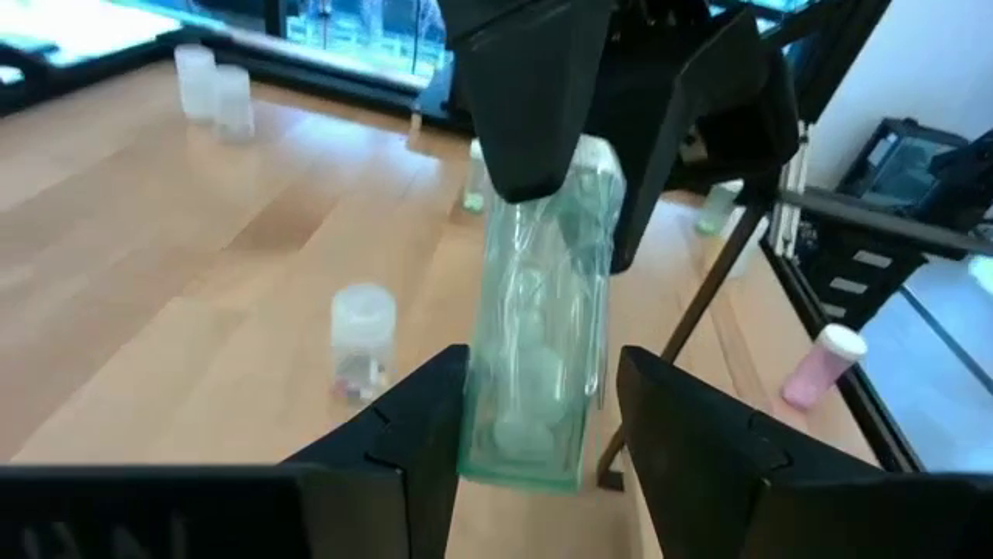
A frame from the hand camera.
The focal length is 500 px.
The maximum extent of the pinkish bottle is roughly 6 cm.
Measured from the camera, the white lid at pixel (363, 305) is 26 cm away.
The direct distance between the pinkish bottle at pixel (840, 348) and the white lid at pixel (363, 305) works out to 30 cm.
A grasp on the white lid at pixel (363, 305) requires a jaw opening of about 3 cm.
